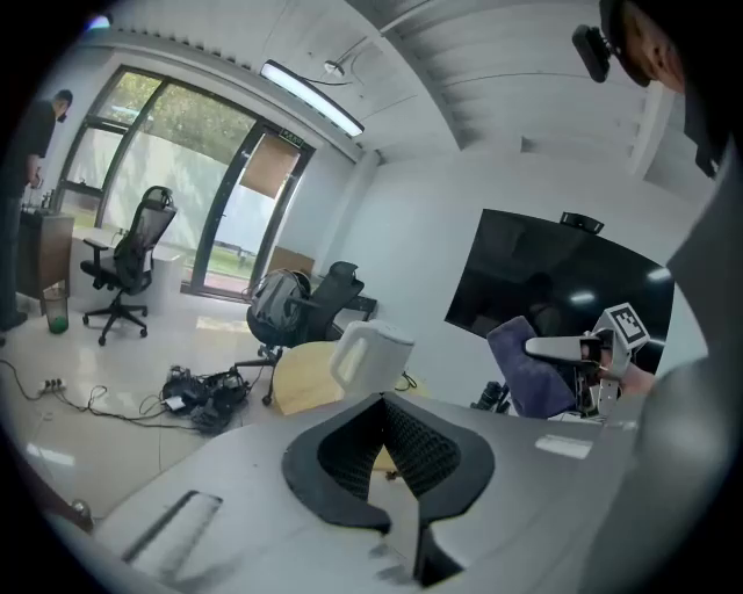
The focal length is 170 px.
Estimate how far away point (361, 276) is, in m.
2.037
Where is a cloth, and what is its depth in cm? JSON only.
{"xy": [525, 369], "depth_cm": 16.4}
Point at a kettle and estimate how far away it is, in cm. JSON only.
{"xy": [369, 355], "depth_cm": 39.0}
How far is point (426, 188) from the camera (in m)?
1.660
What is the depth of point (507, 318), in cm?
71.9
